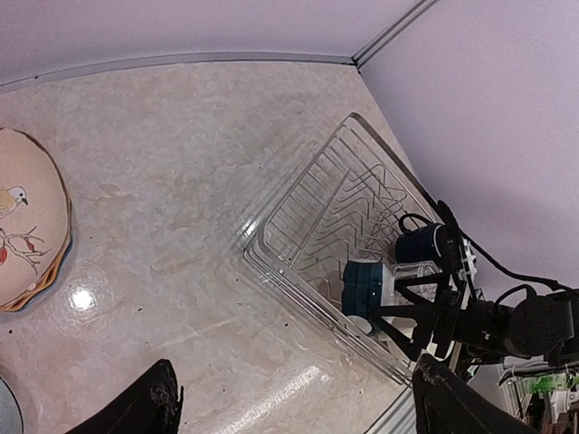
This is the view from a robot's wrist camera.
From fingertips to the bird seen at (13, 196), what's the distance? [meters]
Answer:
0.346 meters
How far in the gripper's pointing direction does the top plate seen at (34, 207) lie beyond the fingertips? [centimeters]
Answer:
18.2 centimeters
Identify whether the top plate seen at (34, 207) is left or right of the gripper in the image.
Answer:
left
